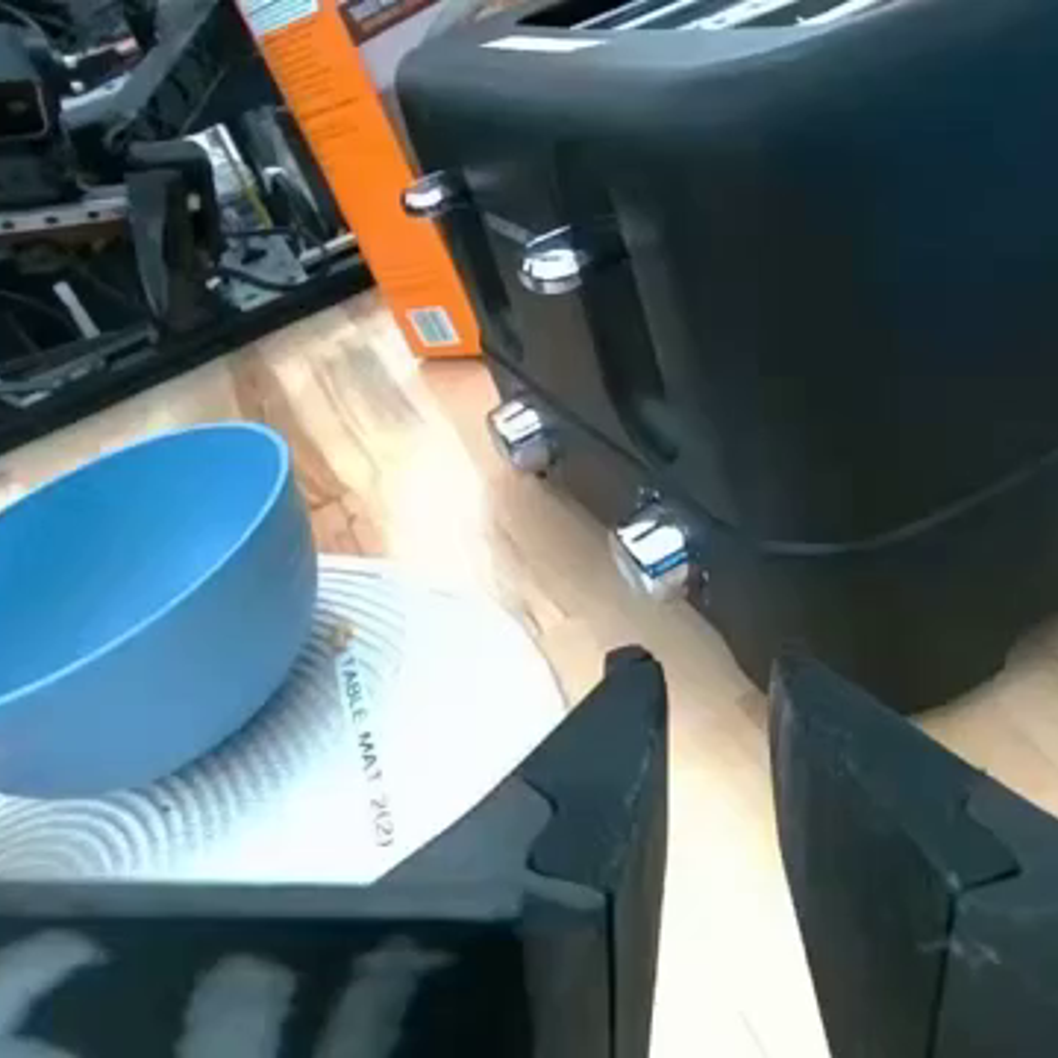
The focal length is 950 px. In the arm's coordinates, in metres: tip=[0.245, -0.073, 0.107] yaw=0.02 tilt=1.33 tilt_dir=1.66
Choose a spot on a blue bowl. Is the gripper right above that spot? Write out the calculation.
Blue bowl: pixel (124, 650)
Going straight down, the gripper lands: below the image
Error right in the image ≈ -0.169 m
Error up in the image ≈ 0.115 m
Image right, in the arm's axes = (cos(yaw), sin(yaw)) = (cos(0.02), sin(0.02)) = (1.000, 0.020)
Image up, in the arm's axes = (-sin(yaw), cos(yaw)) = (-0.020, 1.000)
Move = error right × image right + error up × image up = -0.169 × (1.000, 0.020) + 0.115 × (-0.020, 1.000) = (-0.171, 0.112) m
New position = tip + move = (0.245, -0.073) + (-0.171, 0.112) = (0.074, 0.039) m
Distance to move = √((-0.171)² + 0.112²) = 0.204 m
Lined up (within 0.02 m)? 0.204 ≥ 0.02, so no
